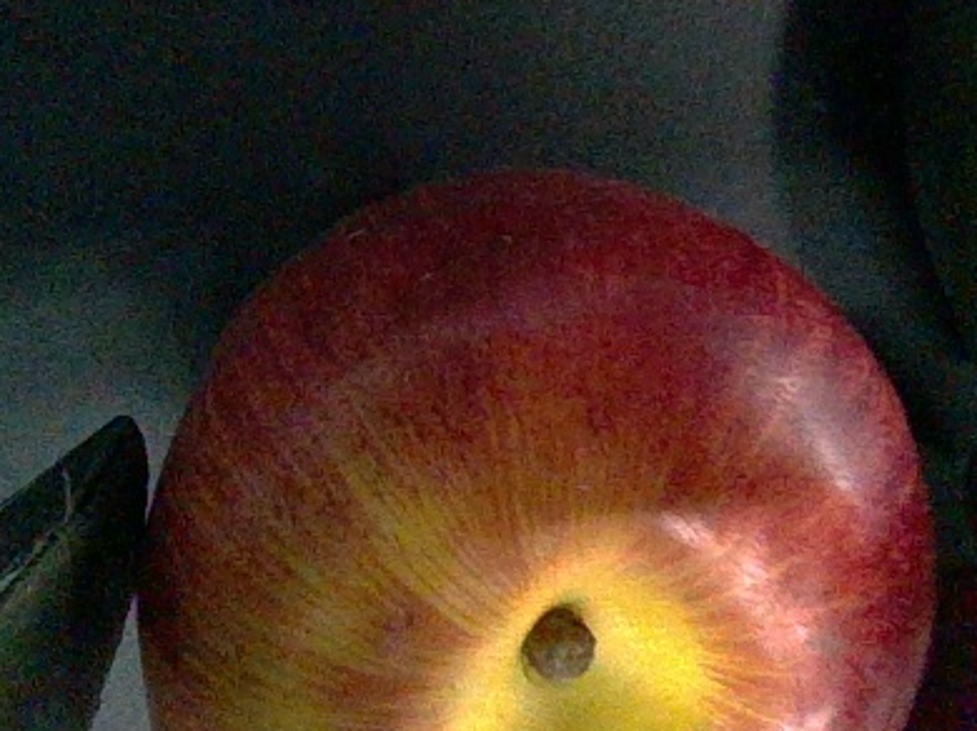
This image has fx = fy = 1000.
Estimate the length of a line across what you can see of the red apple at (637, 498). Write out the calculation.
Real span ≈ 6.3 cm
Opposite edges: (156, 498), (925, 498)
Span in the image = 925 - 156 = 769 px
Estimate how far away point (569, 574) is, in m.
0.07
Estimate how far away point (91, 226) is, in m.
0.12
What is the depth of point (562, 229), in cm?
7.7
